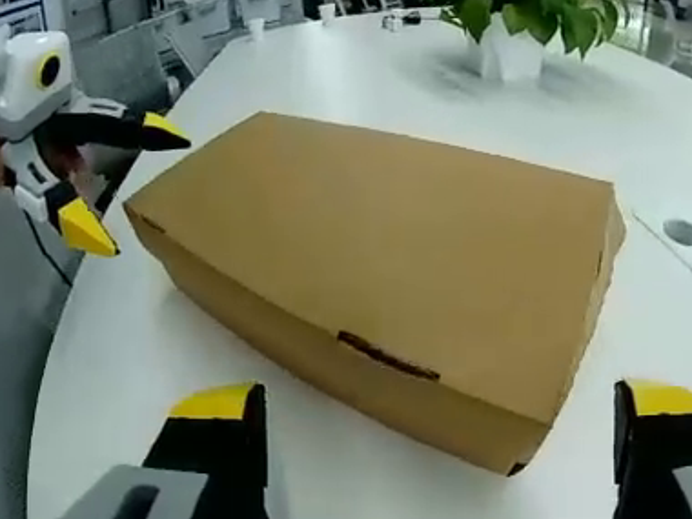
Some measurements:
- Is the spot at pixel (219, 102) or the spot at pixel (581, 122) the nearer one?
- the spot at pixel (581, 122)
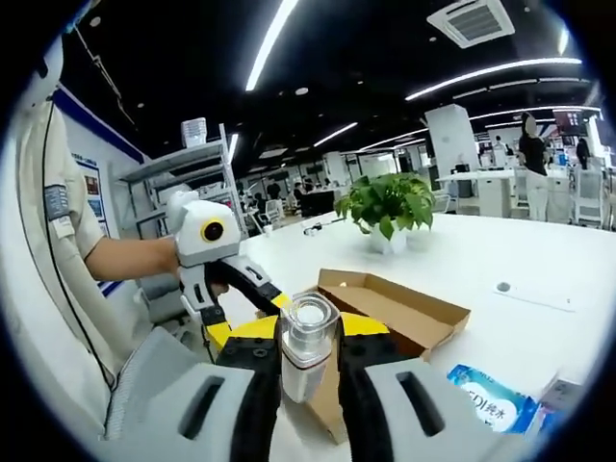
- Is the spot at pixel (309, 167) or the spot at pixel (308, 88) the nearer one?
- the spot at pixel (308, 88)
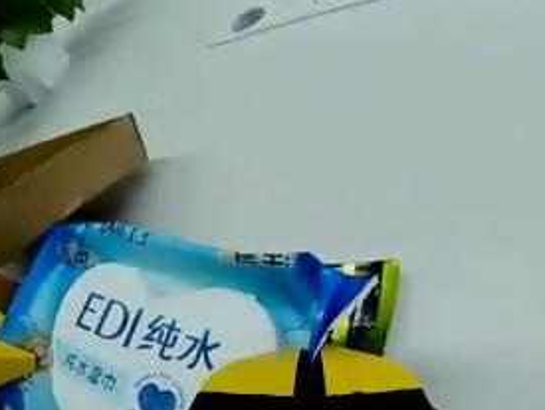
- Is the spot at pixel (357, 175) or the spot at pixel (320, 325) the nearer one?
- the spot at pixel (320, 325)
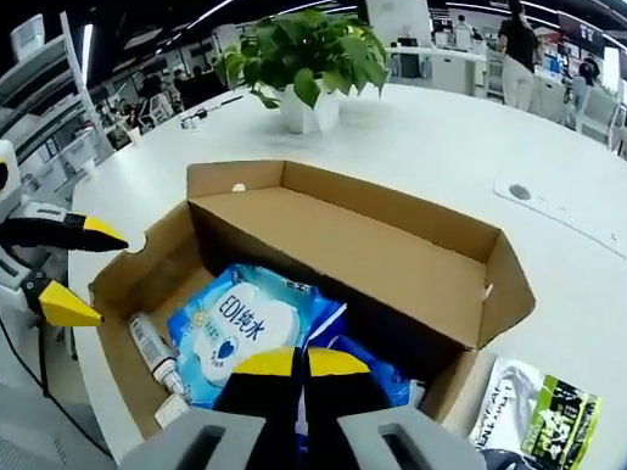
- Is the spot at pixel (194, 82) or the spot at pixel (336, 374) the nearer one?
- the spot at pixel (336, 374)
